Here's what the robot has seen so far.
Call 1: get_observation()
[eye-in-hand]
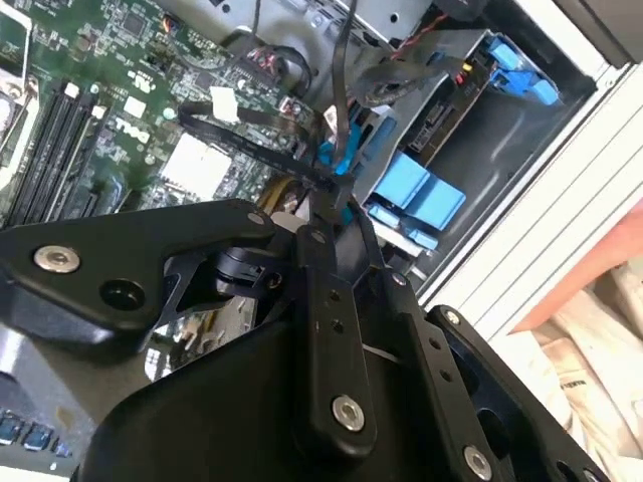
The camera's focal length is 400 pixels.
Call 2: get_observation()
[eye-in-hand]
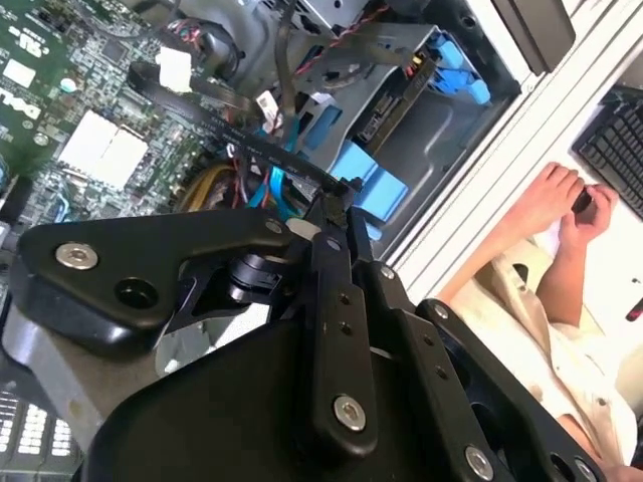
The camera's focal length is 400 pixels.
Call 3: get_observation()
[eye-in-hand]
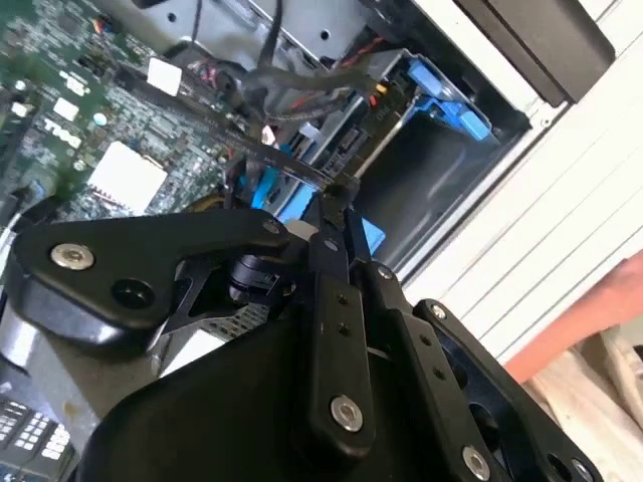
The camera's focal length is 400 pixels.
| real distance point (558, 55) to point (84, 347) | 19.8 centimeters. |
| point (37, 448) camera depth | 29.9 centimeters. |
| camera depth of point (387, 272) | 12.5 centimeters. |
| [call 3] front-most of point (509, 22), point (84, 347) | Point (84, 347). |
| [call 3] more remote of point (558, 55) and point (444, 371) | Point (558, 55). |
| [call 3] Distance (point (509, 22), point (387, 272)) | 11.8 centimeters. |
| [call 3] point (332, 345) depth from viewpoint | 7.7 centimeters. |
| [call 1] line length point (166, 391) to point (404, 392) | 4.8 centimeters. |
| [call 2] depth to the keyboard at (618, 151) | 71.2 centimeters. |
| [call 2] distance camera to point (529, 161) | 51.4 centimeters. |
